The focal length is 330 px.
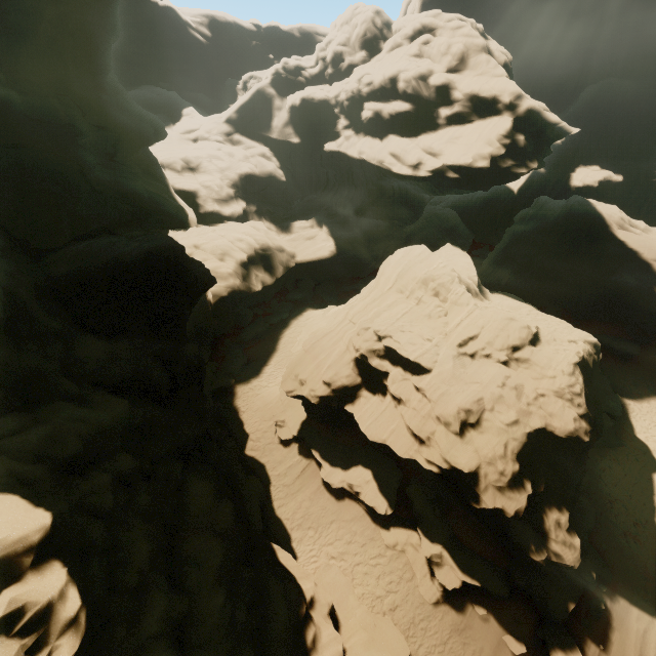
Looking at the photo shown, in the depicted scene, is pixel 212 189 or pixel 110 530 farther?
pixel 212 189

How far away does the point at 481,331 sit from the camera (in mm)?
17641

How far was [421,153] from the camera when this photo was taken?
28.7m

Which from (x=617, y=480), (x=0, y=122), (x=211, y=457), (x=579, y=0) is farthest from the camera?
(x=579, y=0)

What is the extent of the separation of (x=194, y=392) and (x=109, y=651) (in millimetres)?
8620

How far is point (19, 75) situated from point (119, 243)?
407 inches

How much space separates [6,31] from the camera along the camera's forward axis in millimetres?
15797

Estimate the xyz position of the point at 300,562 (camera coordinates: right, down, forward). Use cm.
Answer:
(-116, 1000, 1401)

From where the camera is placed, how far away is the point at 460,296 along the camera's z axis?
19.5 m

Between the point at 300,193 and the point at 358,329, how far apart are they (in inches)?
1180

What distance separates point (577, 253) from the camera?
30844 mm

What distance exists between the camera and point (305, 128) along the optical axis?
39375 mm

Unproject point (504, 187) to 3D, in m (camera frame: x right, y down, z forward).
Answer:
(26.99, -21.51, 50.06)

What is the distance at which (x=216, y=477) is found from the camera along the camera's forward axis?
12102mm

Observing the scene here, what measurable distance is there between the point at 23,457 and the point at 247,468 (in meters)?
11.2

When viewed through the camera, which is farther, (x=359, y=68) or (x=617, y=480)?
(x=359, y=68)

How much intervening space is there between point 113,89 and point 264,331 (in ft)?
61.6

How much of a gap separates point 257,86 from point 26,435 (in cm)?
4706

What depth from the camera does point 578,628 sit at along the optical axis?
489 inches

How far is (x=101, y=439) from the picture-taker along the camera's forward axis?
9609 mm

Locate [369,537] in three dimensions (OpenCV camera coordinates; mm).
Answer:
(1863, 9406, 14719)

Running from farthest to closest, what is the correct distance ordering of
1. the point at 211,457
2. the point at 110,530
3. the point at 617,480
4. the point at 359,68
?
the point at 359,68 > the point at 617,480 > the point at 211,457 > the point at 110,530

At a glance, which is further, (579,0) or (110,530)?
(579,0)
